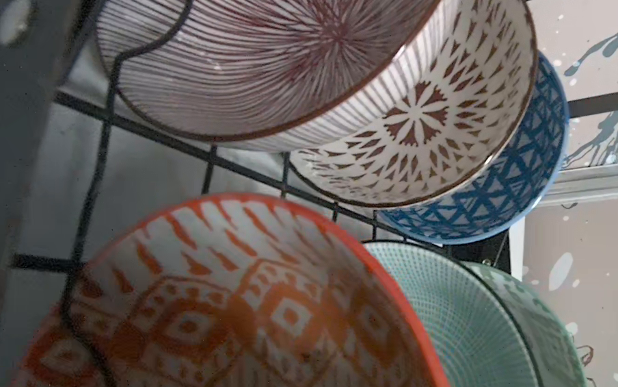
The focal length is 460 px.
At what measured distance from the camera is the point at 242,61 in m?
0.18

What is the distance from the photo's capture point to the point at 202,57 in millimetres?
174

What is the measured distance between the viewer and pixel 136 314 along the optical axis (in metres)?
0.13

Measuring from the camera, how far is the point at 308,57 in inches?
6.90

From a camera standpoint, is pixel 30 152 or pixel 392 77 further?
pixel 392 77

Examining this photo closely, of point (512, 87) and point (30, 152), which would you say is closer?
point (30, 152)

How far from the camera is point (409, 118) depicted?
0.733ft

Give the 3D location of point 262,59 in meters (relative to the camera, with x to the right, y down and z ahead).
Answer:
(-0.015, -0.045, 0.177)

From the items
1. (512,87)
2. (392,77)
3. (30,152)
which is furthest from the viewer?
(512,87)

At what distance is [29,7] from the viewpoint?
89 mm

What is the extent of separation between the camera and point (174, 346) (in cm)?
13.1

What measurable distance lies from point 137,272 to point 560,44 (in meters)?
0.61

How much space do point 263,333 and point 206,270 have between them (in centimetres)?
2.1

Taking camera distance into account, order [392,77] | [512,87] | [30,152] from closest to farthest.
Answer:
[30,152]
[392,77]
[512,87]

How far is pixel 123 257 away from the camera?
0.393 ft

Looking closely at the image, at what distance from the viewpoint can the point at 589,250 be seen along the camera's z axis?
633mm

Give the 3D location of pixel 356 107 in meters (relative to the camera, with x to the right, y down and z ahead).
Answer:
(0.013, -0.020, 0.116)

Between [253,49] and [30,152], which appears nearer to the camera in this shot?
[30,152]

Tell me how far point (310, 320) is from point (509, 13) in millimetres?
141

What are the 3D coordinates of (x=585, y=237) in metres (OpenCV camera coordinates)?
(0.434, 0.065, 0.650)

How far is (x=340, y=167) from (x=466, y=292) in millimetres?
80

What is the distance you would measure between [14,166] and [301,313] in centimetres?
6.3

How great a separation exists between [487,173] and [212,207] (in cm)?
16.0
